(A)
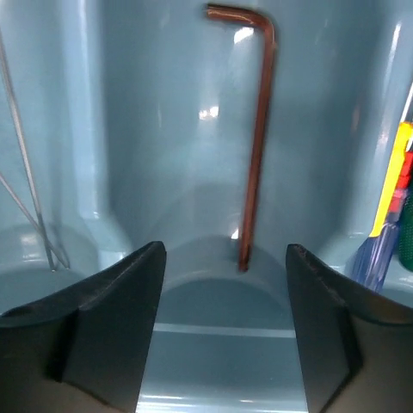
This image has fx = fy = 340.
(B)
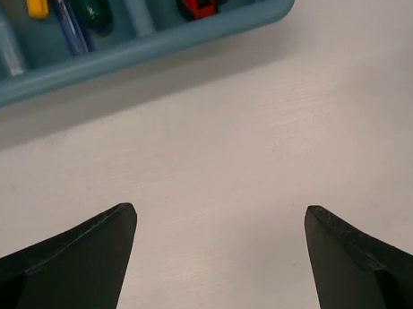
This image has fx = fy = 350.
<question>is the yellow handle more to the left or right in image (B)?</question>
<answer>Left</answer>
